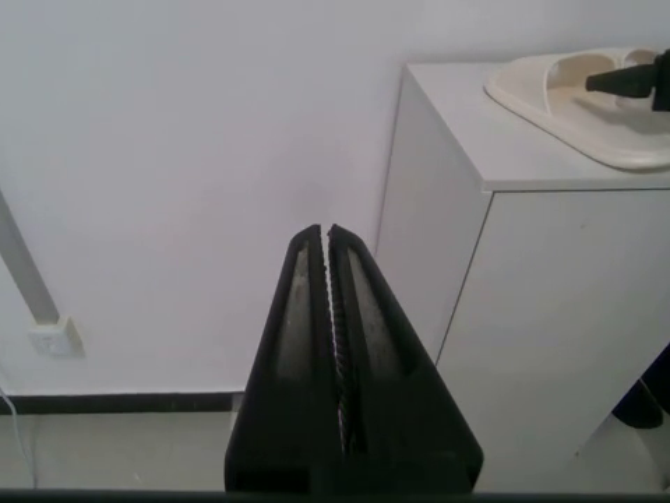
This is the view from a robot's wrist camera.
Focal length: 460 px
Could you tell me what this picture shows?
A dark gripper points toward a plain pale wall, with a light-coloured cabinet on the right that has a cream plastic item on top and another dark pointed tool reaching over it.
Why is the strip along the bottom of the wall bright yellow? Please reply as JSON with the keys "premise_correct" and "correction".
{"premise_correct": false, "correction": "The strip along the bottom of the wall is dark, not bright yellow."}
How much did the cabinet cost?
The photo can't tell me that.
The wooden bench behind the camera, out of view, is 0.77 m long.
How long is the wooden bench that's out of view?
0.77 m
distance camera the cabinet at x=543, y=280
375 mm.
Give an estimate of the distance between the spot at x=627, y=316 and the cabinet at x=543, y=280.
111 mm.
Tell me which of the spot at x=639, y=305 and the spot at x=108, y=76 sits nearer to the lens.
The spot at x=639, y=305.
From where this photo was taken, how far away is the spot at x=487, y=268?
358 mm.
